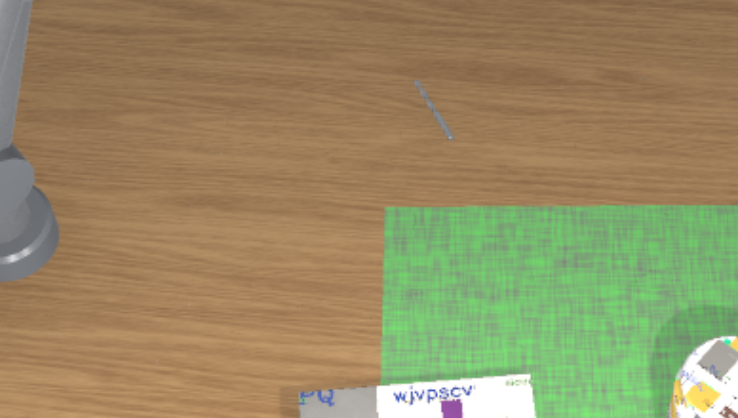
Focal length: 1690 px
| the box at (417, 417) vs the surface at (278, 137) farther | The surface at (278, 137) |
| the surface at (320, 219) camera depth | 1.43 meters |
| line length the box at (417, 417) to the surface at (579, 394) | 0.14 meters |
